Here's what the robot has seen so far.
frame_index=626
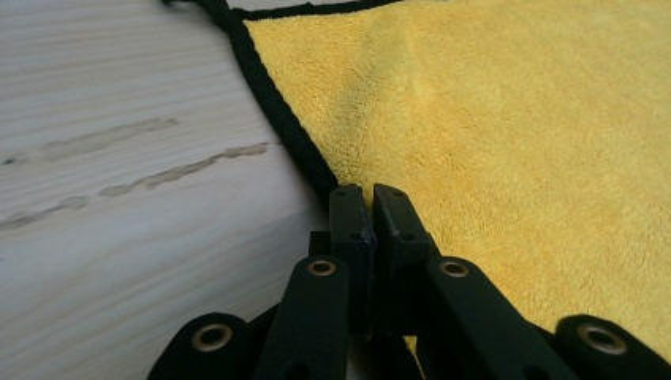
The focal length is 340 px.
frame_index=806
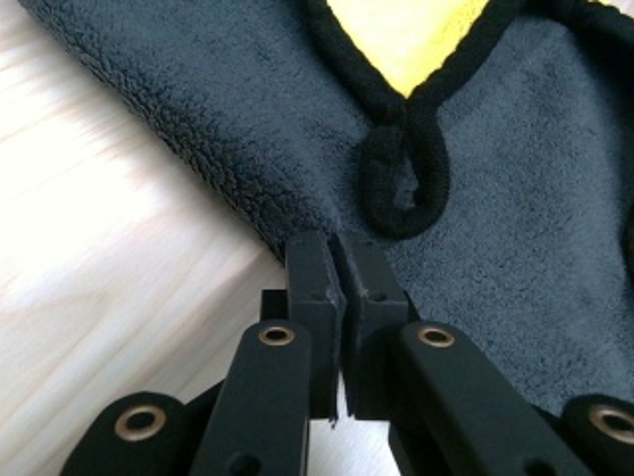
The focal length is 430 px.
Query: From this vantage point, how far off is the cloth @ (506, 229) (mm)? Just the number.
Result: 135
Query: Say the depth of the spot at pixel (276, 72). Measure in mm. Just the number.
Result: 139
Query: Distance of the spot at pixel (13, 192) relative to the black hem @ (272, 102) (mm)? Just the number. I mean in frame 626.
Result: 98
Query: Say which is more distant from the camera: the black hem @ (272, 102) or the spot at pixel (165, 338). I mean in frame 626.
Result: black hem @ (272, 102)
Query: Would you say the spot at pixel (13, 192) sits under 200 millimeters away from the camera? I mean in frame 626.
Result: Yes.
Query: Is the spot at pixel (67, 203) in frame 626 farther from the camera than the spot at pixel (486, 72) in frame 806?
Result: No.
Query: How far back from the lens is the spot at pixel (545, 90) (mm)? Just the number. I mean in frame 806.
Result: 180
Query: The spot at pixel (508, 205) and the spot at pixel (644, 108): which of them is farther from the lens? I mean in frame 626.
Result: spot at pixel (644, 108)
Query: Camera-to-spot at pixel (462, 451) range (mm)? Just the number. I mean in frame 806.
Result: 50
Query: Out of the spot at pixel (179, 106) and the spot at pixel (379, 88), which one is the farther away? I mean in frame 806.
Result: spot at pixel (379, 88)
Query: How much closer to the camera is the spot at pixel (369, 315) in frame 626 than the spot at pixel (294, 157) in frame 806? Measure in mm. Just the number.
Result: 28
